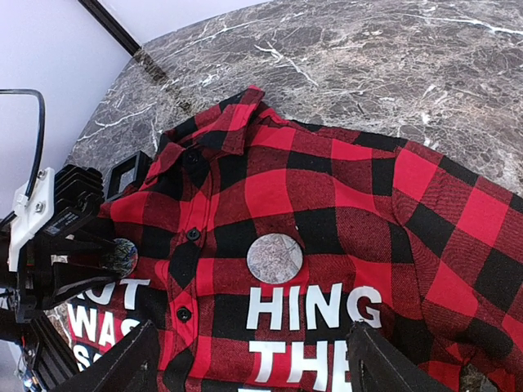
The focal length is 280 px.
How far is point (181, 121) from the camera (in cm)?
39.5
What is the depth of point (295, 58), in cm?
34.8
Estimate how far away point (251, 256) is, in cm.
21.8
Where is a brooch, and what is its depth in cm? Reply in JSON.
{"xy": [275, 258], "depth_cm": 21.4}
